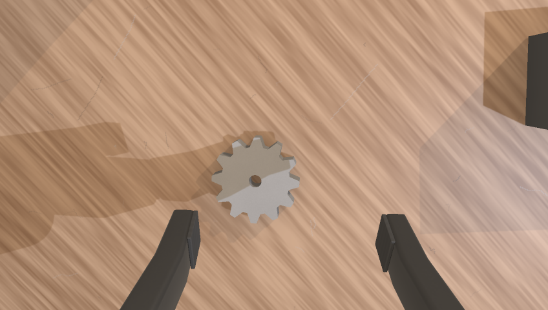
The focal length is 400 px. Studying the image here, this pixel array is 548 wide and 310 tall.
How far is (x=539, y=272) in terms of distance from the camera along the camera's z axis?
0.838 ft

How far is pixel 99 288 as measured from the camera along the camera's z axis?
28.5cm

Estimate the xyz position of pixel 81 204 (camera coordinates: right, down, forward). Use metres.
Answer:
(-0.133, 0.034, 0.275)

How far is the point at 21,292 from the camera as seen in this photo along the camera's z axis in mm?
291

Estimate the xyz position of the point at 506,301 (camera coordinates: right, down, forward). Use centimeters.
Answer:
(15.3, 9.6, 26.1)

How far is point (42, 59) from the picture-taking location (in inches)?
10.19

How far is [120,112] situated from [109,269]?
0.112 m

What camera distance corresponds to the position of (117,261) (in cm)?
28.0

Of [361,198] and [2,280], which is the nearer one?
[361,198]

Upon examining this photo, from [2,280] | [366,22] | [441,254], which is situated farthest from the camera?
[2,280]

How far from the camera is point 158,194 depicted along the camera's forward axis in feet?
0.881

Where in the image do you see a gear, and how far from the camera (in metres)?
(251,191), 0.251 metres

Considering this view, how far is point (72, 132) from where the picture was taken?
0.266 m

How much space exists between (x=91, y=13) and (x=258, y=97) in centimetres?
11.8

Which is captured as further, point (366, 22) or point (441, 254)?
point (441, 254)

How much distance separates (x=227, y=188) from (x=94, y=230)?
0.104m

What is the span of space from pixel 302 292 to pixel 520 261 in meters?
0.142

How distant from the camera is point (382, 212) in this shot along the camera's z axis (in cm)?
25.7
